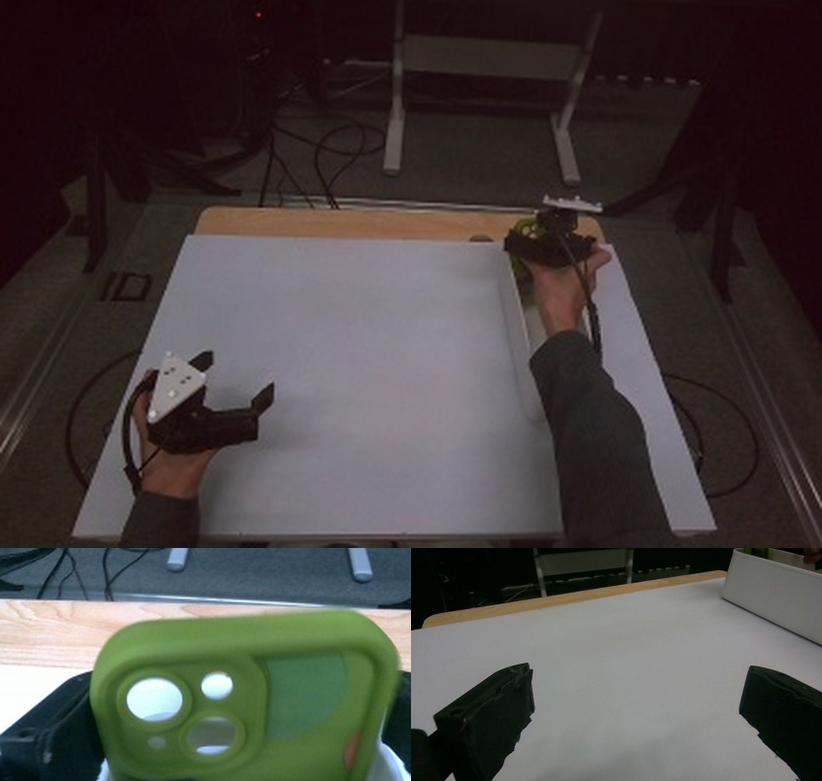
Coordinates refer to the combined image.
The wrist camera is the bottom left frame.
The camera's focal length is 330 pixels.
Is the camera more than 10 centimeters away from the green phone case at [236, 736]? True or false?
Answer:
False.
